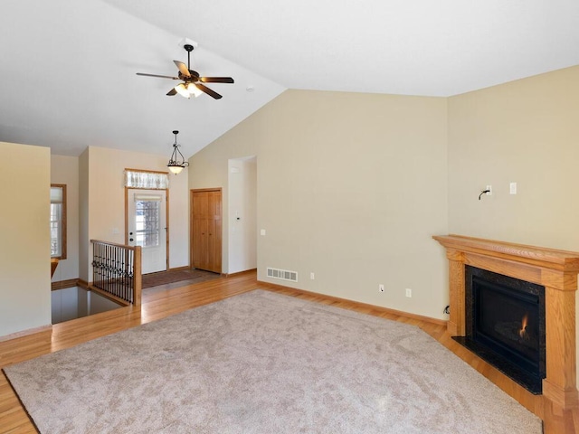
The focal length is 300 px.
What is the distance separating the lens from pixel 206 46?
3854mm

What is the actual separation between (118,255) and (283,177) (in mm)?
3460

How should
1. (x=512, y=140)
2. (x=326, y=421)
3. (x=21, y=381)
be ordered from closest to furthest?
(x=326, y=421) → (x=21, y=381) → (x=512, y=140)

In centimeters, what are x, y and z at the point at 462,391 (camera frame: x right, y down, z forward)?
(152, 153, 262)

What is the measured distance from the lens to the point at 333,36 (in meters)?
2.98

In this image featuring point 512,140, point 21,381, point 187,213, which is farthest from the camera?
point 187,213

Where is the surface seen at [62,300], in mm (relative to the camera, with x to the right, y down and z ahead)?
(-4785, 1767, 6309)

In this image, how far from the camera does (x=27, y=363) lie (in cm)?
309

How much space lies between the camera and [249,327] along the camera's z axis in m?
3.99

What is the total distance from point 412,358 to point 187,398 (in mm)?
2278

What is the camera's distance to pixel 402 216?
4379 mm

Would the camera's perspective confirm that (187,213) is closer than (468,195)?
No

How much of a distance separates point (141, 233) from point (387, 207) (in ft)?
18.4

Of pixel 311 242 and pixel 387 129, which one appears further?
pixel 311 242

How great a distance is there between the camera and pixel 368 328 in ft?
12.9

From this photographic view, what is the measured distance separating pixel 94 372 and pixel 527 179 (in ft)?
15.6

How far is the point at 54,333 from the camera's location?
3.84 meters

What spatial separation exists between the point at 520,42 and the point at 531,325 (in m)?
2.62

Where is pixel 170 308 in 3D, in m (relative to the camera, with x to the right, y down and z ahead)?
(-1.89, 1.46, 4.74)

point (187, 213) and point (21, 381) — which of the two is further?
point (187, 213)

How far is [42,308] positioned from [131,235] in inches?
117

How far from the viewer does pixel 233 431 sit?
7.06 feet

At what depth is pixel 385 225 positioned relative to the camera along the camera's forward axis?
454 centimetres
